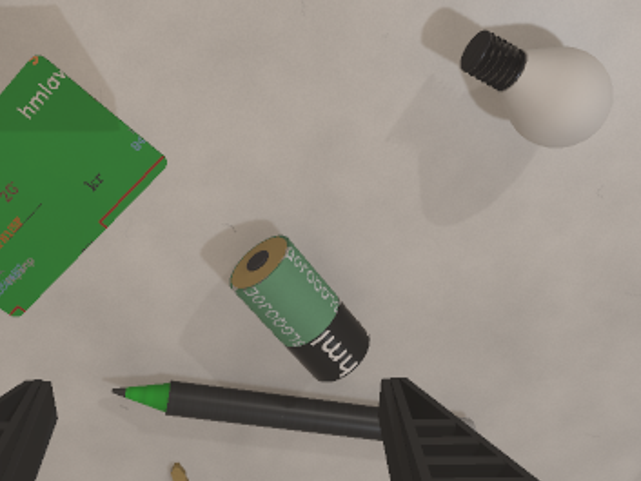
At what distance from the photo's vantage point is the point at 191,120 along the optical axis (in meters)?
0.226

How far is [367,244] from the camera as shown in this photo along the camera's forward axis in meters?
0.256

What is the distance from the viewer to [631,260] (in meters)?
0.272

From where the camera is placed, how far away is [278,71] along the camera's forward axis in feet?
0.725

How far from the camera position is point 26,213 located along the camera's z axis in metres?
0.234

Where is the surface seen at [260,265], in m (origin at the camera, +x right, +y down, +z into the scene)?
(-0.020, 0.008, 0.235)

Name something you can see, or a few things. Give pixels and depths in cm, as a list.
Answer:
- battery (300, 309): 23.6 cm
- marker (260, 409): 27.3 cm
- bulb (543, 88): 20.6 cm
- card (28, 189): 23.0 cm

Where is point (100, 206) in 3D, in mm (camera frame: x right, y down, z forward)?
(-75, -12, 236)

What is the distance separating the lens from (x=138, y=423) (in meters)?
0.285

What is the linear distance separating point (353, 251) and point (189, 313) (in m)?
0.065

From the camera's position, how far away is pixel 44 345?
26.2cm

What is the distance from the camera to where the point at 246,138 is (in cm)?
23.1
